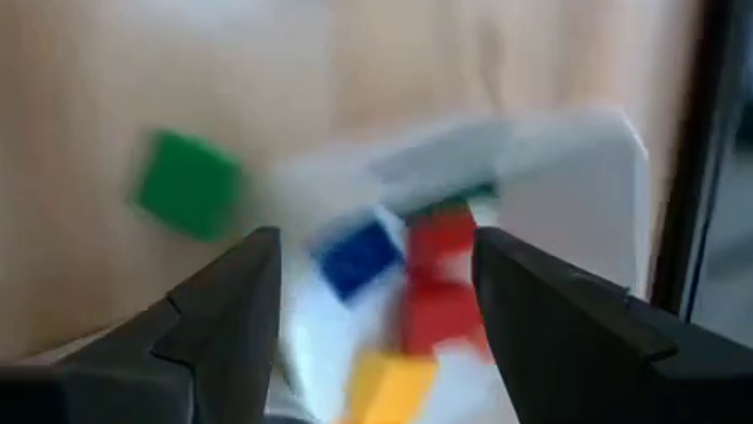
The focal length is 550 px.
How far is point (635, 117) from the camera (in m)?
0.31
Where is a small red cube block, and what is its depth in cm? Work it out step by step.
Pixel: (443, 316)
Opposite edges: (443, 280), (443, 341)
Span in pixels = 341 - 280 = 61 px
Real span: about 2.9 cm
Depth = focal length * real span / span in pixels = 550 * 2.9 / 61 = 26.1 cm
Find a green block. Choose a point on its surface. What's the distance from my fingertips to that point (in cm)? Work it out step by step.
Where the fingertips would meet: pixel (384, 250), depth: about 10.9 cm
Green block: pixel (190, 187), depth: about 21.2 cm
Forward = object depth - fingertip depth = 21.2 - 10.9 = 10.3 cm
Right of the fingertips: about -6.5 cm
Down from the fingertips: about -0.7 cm
Straight-line distance = sqrt(forward^2 + right^2 + down^2) = sqrt(10.3^2 + (-6.5)^2 + (-0.7)^2) = 12.2 cm
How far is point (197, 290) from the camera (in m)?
0.08
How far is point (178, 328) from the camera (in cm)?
6.6
